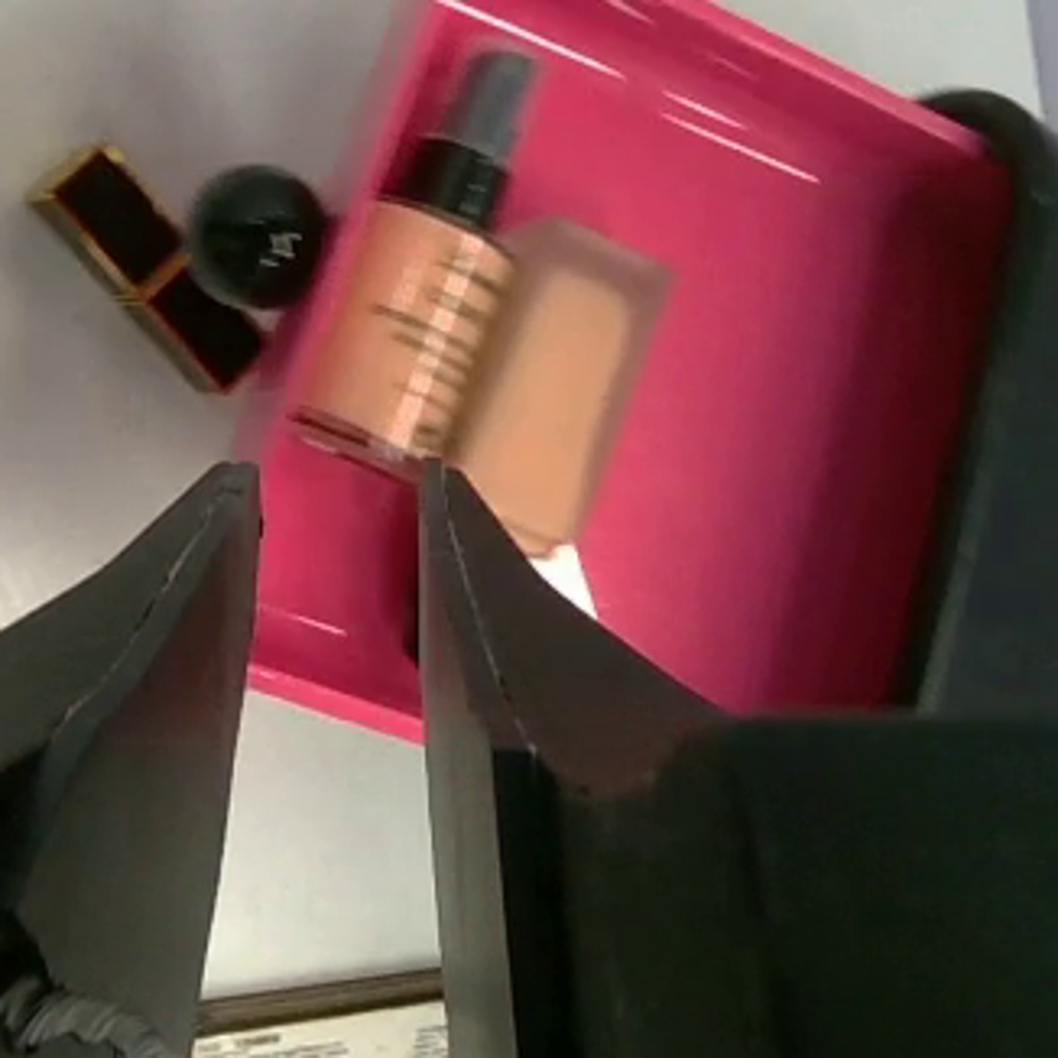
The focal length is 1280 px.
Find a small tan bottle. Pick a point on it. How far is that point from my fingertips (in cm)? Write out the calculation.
Where the fingertips would meet: pixel (336, 492), depth: about 14.9 cm
Small tan bottle: pixel (430, 280), depth: about 25.7 cm
Ahead = object depth - fingertip depth = 25.7 - 14.9 = 10.8 cm
Right of the fingertips: about 1.4 cm
Down from the fingertips: about -3.1 cm
Straight-line distance = sqrt(ahead^2 + right^2 + down^2) = sqrt(10.8^2 + 1.4^2 + (-3.1)^2) = 11.3 cm
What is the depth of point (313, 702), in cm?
26.1
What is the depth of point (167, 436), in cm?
37.1
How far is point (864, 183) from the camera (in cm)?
30.8
